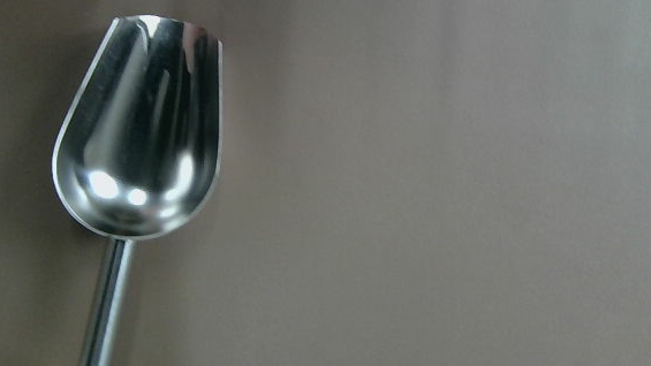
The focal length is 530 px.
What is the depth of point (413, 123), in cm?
38.8
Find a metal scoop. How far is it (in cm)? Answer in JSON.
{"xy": [136, 150], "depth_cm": 33.7}
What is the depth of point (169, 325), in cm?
36.7
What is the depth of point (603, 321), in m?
0.404
